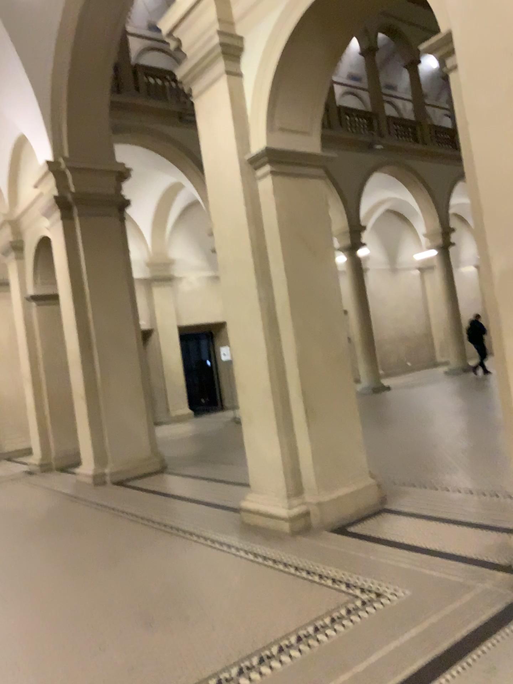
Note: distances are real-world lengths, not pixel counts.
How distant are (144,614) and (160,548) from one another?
1253mm

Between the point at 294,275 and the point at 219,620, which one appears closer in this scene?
the point at 219,620

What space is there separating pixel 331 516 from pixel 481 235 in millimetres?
2646

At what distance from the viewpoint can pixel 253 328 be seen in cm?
484

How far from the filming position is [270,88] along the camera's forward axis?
4711 mm

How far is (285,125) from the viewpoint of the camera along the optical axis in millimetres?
4863

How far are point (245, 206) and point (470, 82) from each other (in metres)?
2.22

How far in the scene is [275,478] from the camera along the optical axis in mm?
4867

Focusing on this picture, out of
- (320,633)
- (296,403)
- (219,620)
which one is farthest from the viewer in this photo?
(296,403)

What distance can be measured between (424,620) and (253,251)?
306 centimetres

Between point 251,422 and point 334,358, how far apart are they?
91 cm

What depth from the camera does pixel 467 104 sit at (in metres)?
3.10

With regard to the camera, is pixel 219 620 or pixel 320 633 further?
pixel 219 620

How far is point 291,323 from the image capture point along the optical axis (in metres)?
4.82

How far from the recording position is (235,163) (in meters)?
4.94

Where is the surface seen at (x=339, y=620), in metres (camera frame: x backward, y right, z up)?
(-3.18, 0.47, -1.59)

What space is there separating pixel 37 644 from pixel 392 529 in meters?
2.67

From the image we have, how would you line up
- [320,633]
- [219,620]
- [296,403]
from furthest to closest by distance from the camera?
[296,403]
[219,620]
[320,633]

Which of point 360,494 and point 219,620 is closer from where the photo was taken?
point 219,620

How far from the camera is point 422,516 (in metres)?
4.73

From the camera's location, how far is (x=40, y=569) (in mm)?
4762

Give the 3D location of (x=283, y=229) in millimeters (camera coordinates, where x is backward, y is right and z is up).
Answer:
(-4902, 240, 898)

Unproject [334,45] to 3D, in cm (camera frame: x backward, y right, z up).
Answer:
(-472, 65, 239)
